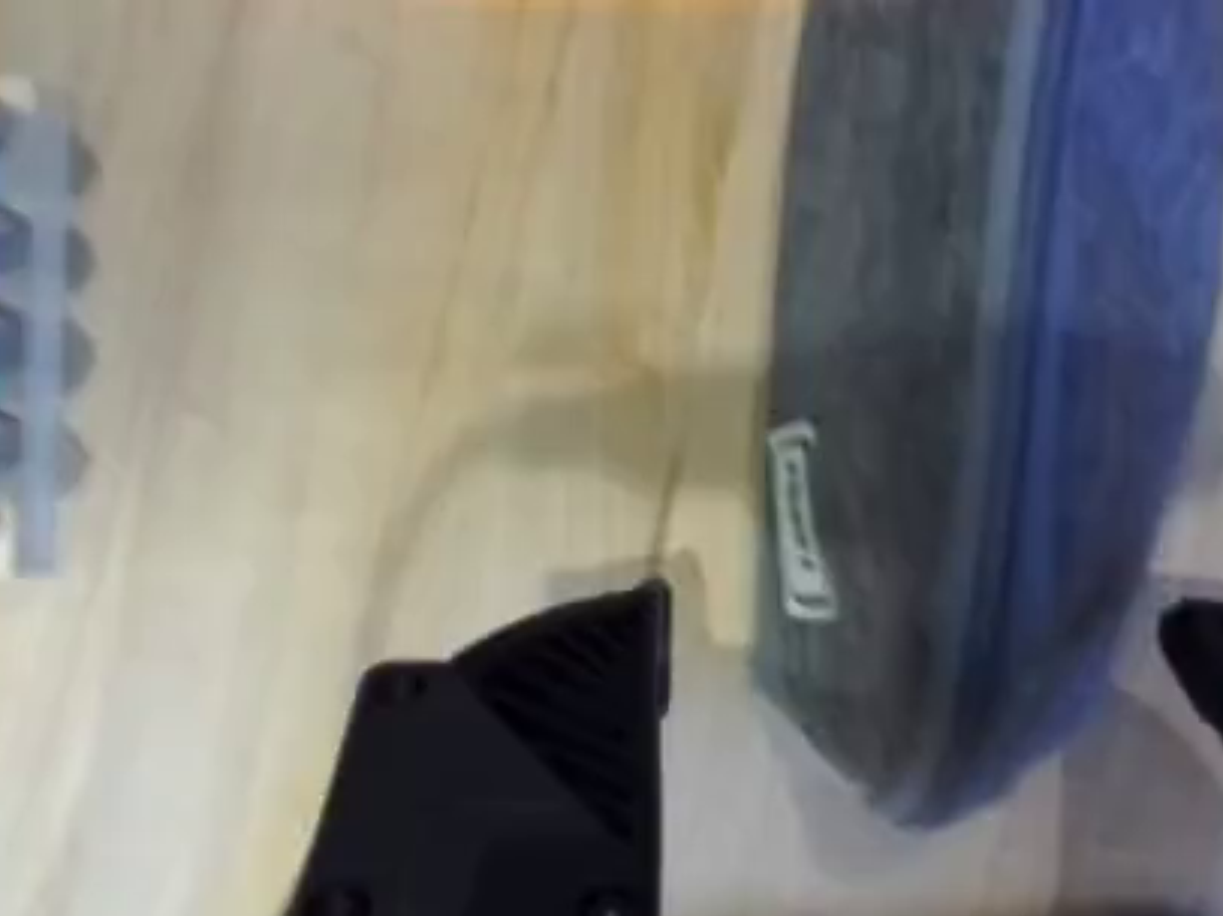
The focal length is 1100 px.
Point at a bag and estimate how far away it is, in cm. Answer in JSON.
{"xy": [998, 360], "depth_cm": 17.8}
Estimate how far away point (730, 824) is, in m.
0.260
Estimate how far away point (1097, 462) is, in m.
0.185
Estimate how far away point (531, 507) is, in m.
0.270
